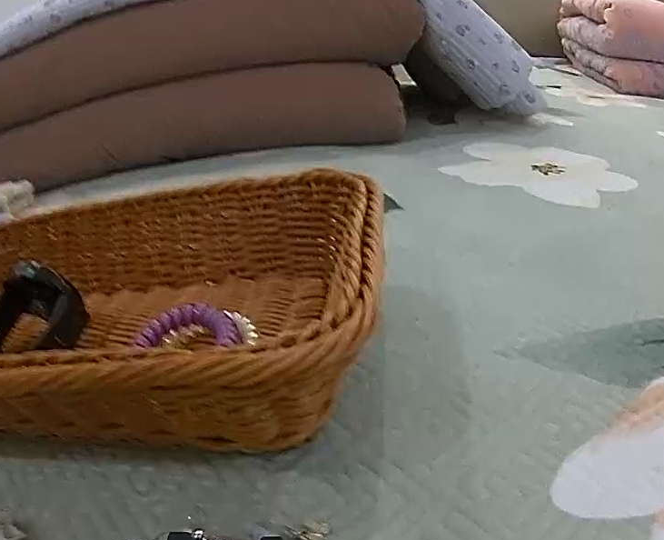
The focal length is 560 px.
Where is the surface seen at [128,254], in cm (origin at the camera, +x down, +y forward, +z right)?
(-1.3, 33.7, -12.6)

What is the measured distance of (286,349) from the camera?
164 mm

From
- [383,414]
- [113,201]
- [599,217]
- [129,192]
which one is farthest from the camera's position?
[129,192]

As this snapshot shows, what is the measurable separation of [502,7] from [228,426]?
1.64 meters

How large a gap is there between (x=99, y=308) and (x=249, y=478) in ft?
0.56

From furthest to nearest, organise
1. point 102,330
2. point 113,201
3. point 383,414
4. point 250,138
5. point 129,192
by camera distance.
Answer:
point 250,138 → point 129,192 → point 113,201 → point 102,330 → point 383,414

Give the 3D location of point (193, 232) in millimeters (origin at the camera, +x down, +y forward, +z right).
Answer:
(-24, 333, -83)

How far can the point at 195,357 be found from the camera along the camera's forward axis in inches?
6.44

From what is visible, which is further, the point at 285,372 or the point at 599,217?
the point at 599,217

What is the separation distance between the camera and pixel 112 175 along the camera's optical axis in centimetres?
69.6

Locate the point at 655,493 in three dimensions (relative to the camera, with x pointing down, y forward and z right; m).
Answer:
(0.072, 0.172, 0.125)

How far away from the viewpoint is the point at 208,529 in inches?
6.98

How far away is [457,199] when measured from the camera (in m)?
0.45

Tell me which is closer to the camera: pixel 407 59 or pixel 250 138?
pixel 250 138

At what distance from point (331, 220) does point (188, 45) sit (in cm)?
43.3

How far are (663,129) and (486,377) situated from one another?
0.72m

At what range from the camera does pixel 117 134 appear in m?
0.66

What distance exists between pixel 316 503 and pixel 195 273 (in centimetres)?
18.2

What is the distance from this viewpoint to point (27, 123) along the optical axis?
68.1cm

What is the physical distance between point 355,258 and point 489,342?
96mm

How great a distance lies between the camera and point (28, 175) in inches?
26.73

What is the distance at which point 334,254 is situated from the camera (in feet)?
1.01

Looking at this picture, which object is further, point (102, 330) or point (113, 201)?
point (113, 201)
